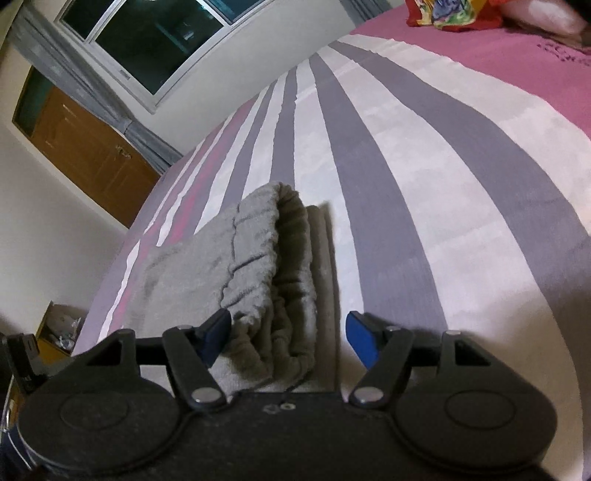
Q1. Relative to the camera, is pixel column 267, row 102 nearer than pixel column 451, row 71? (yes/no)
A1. no

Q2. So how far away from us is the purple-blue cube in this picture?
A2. can't see any purple-blue cube

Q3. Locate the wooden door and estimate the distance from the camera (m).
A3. column 89, row 155, 1.83 metres

